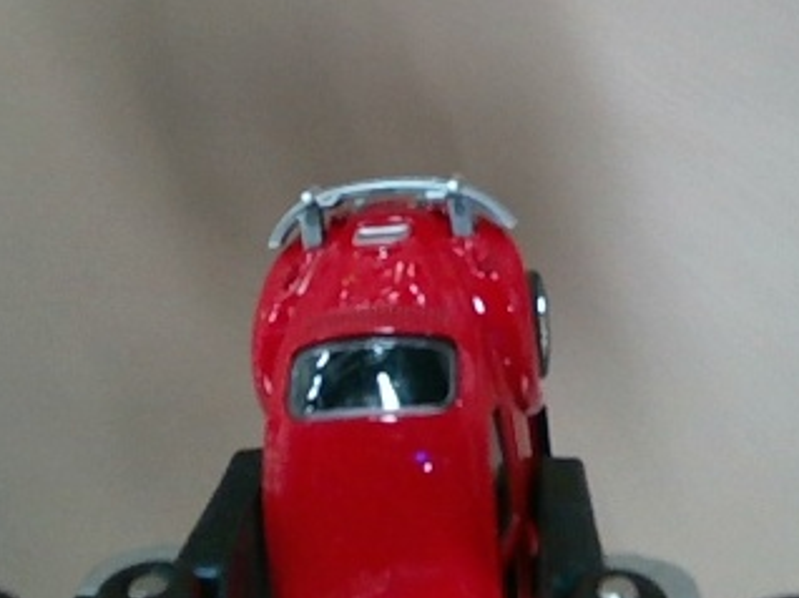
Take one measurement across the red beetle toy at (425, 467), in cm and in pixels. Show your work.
Real size ≈ 4.0 cm
Edge pixels: (265, 469), (534, 467)
Size in pixels = √((534 - 265)² + (469 - 467)²) = 269 px
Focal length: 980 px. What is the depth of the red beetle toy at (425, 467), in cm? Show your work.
Distance = focal length × real size / size in pixels = 980 × 4.0 / 269 = 14.6 cm
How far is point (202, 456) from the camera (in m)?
0.255
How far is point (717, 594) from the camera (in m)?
0.250
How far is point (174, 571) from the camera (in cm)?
11.9
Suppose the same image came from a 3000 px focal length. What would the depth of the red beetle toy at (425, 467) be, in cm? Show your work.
Distance = focal length × real size / size in pixels = 3000 × 4.0 / 269 = 44.6 cm
